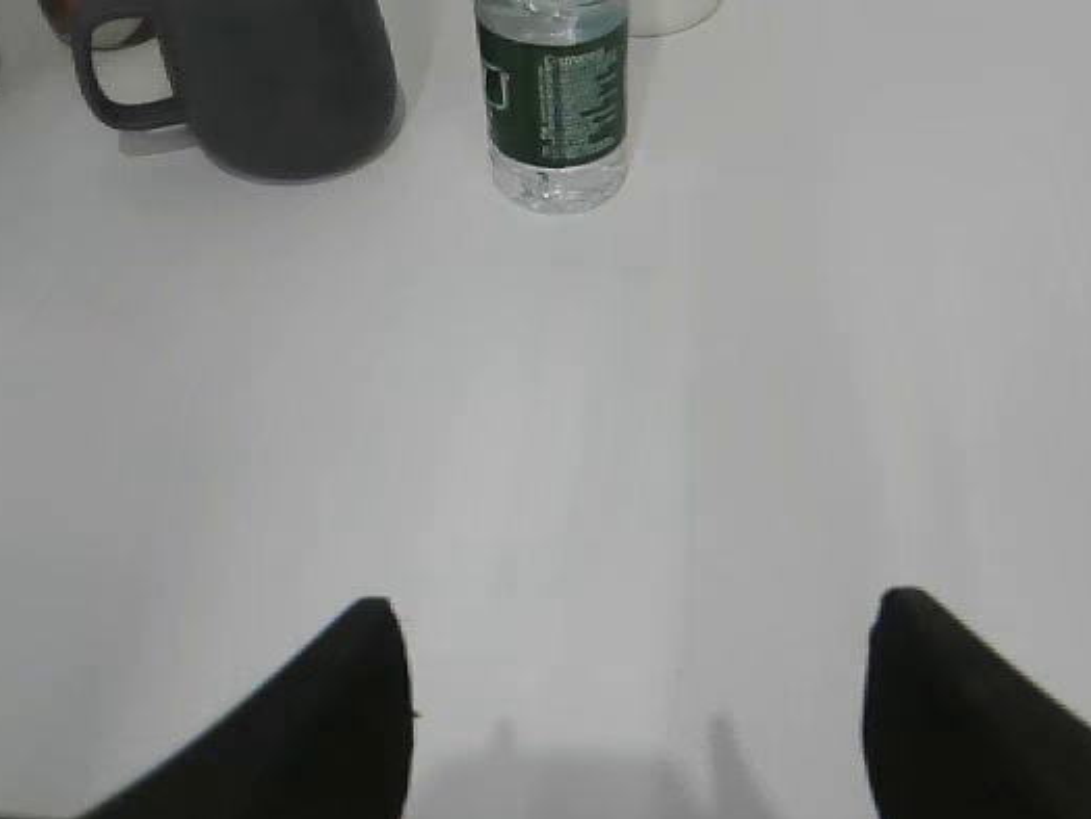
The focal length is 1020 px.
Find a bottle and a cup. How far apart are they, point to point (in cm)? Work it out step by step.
Bottle: pixel (551, 53), depth ≈ 35.7 cm
Cup: pixel (283, 84), depth ≈ 38.5 cm
Gap in the image plane ≈ 10.3 cm
Depth gap = 38.5 − 35.7 = 2.8 cm
Straight-line distance = √(gap in the image plane² + depth gap²) = √(10.3² + 2.8²) = 10.7 cm
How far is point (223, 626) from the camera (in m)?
0.303
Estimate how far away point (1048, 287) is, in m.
0.390
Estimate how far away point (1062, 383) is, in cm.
36.4
